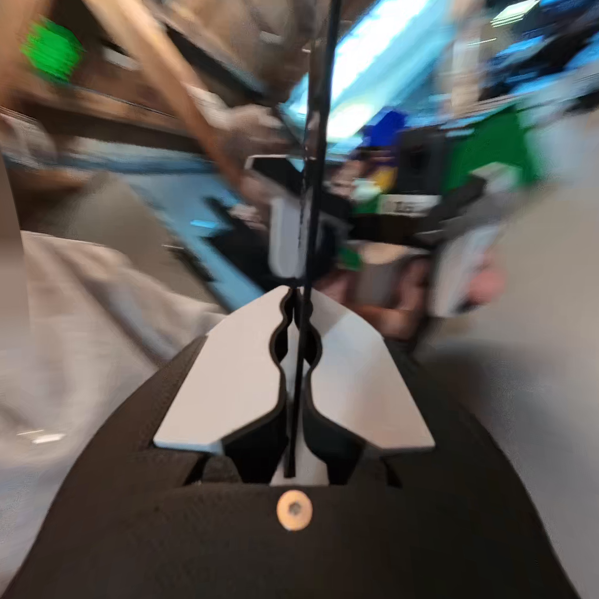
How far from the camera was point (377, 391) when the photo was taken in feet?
0.254

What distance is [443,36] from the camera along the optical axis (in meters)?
4.974

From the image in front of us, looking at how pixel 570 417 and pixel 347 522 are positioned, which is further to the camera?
pixel 570 417

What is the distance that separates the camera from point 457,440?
0.217 ft

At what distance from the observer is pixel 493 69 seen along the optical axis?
3.112 meters

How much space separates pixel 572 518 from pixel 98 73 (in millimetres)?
4579

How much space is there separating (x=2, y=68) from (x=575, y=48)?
4134 mm

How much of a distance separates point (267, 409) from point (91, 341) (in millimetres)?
289

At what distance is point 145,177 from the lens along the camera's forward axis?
444.8cm

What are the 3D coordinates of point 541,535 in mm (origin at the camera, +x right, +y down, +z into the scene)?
(42, 41, 51)

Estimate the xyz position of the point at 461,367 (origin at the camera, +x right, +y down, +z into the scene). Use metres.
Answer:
(0.118, 0.051, 0.217)

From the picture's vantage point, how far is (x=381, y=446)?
0.064 meters

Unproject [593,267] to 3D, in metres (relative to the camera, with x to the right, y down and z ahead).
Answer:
(0.209, -0.022, 0.213)

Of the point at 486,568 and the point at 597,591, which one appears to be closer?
the point at 486,568

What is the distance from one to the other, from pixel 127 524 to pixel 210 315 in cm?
39.3

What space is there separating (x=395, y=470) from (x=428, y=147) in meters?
0.238

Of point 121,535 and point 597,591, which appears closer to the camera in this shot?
point 121,535

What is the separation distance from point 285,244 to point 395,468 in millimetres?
140

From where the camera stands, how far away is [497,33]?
298.9 cm

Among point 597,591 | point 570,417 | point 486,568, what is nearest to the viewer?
point 486,568

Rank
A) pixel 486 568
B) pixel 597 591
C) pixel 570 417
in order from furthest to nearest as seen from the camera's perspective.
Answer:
pixel 570 417, pixel 597 591, pixel 486 568

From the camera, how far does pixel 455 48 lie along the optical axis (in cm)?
104.9

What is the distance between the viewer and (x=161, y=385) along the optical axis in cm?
7.7
